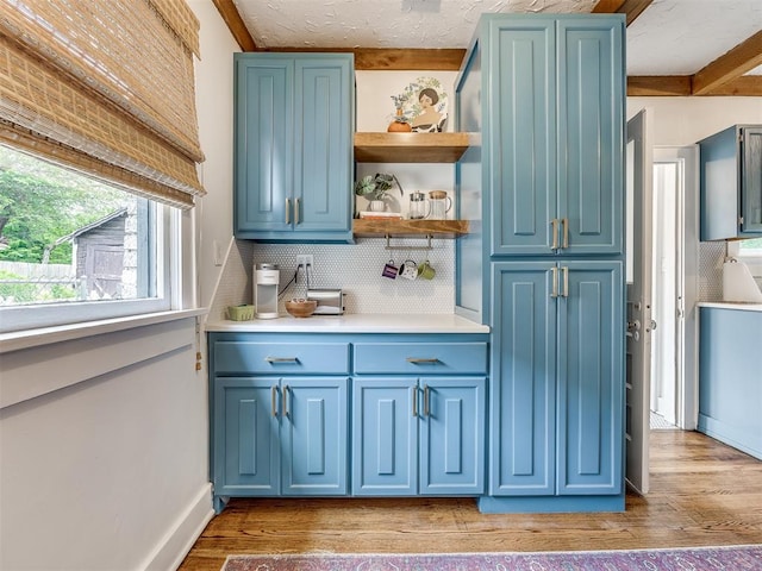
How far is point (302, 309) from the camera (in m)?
2.086
